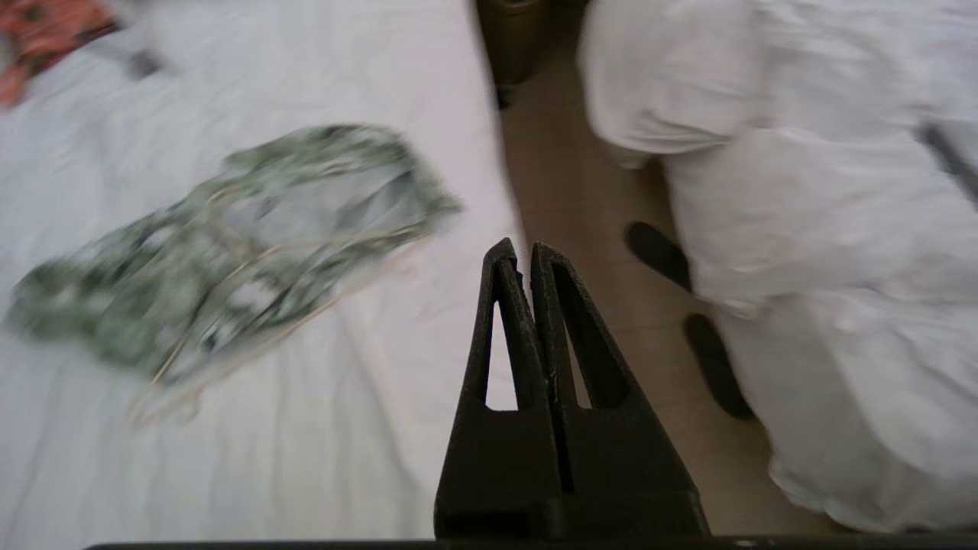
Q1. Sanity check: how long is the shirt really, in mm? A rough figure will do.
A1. 462 mm

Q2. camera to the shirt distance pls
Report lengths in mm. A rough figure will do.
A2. 620 mm

